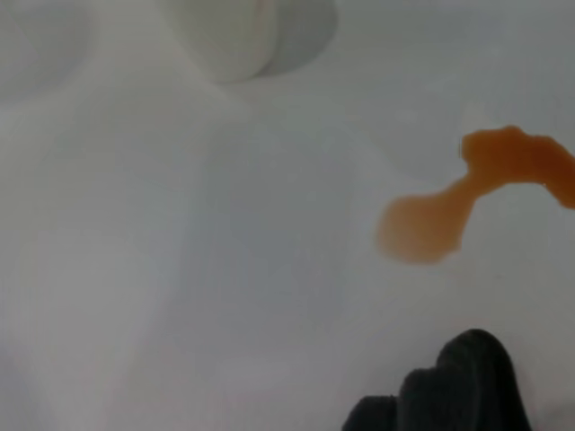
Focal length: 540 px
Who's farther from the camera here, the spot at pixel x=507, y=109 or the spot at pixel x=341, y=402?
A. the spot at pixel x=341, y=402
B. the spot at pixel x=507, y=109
B
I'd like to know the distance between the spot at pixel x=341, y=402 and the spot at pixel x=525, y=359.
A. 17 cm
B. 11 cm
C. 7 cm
C
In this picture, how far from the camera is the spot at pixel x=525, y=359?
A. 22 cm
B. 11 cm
A
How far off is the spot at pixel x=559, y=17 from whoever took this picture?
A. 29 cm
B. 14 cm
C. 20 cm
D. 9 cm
A
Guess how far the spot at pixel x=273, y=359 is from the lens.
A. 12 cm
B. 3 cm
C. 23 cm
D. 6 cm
C
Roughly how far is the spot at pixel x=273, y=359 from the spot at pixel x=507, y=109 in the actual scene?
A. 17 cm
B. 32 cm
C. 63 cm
A
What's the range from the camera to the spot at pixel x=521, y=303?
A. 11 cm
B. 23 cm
B
